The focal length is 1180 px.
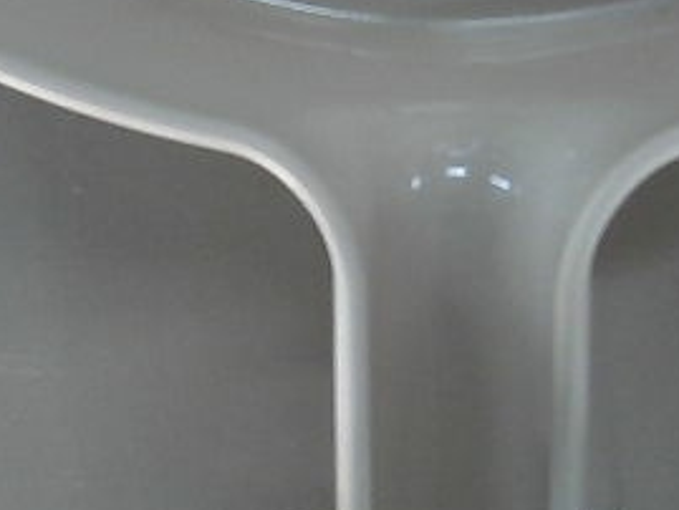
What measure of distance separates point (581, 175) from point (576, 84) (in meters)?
0.02

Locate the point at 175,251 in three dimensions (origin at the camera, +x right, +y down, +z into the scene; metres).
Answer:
(-0.035, -0.001, 0.257)

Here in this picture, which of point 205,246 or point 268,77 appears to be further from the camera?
point 205,246

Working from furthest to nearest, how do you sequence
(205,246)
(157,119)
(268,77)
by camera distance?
(205,246), (268,77), (157,119)

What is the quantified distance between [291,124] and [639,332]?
12.8 cm

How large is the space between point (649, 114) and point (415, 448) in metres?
0.05

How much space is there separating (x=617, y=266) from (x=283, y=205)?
7.1cm

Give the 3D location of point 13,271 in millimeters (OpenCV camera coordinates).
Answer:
(-72, 4, 263)

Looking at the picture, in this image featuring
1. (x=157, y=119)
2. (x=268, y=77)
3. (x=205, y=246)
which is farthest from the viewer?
(x=205, y=246)

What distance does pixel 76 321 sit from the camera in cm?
26.4

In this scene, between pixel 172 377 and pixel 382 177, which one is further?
pixel 172 377

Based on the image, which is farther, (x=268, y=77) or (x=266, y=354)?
(x=266, y=354)

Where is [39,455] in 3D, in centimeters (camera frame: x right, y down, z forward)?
(-6.9, 4.6, 27.1)

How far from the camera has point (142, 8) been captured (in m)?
0.19

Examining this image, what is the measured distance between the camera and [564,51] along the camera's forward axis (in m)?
0.18

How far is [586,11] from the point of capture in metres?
0.19

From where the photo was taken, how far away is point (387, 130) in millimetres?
148

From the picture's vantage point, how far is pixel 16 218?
0.854 ft

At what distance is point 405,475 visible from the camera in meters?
0.15

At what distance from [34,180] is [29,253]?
0.054 feet

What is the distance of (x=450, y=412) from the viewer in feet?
0.48

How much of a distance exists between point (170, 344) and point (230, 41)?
0.10m

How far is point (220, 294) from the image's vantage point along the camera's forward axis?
0.26 metres
